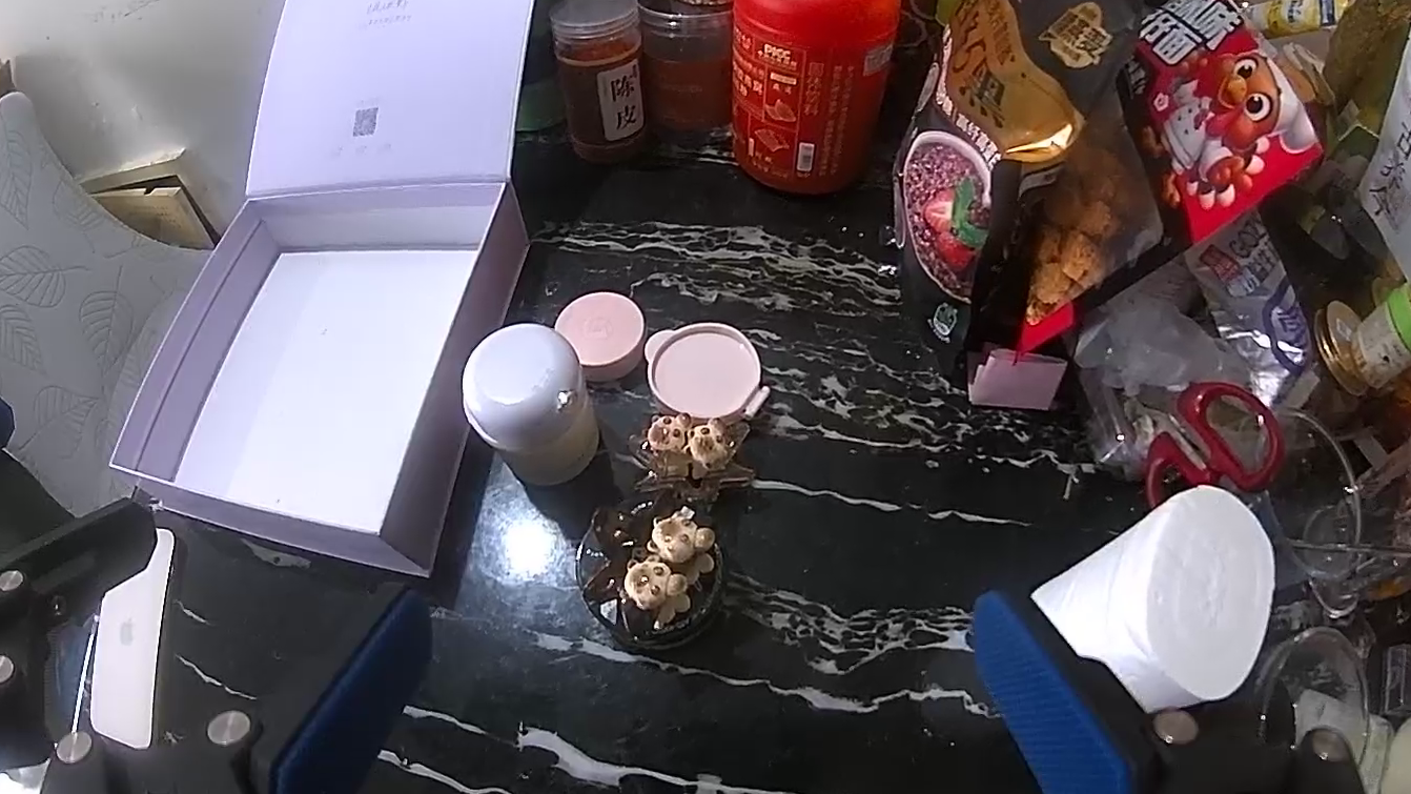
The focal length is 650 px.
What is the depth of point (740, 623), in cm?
29.2
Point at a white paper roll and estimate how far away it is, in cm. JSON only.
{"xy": [1169, 603], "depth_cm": 16.3}
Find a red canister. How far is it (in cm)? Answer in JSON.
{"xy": [813, 15], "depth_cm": 31.2}
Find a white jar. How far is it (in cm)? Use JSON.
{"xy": [527, 404], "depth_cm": 24.4}
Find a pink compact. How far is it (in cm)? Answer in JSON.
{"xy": [602, 328], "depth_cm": 35.2}
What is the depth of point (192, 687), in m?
0.263
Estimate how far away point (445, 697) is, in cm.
27.3
